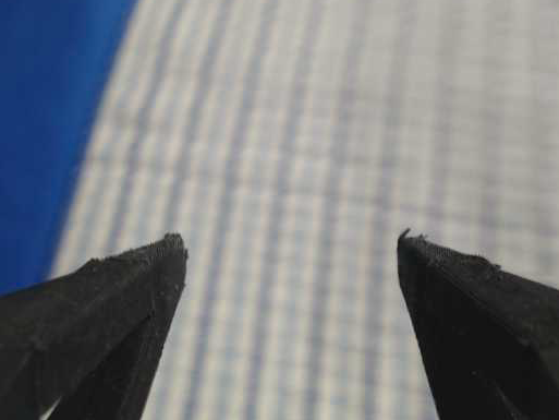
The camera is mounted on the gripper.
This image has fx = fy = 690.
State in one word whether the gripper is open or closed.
Open
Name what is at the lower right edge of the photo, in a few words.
A dark gripper finger
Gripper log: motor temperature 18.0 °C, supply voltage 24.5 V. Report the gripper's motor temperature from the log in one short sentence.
The gripper's motor temperature is 18.0 °C.
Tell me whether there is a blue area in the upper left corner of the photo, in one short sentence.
Yes, there is a blue area in the upper left corner.
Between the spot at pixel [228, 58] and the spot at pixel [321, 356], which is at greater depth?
the spot at pixel [228, 58]
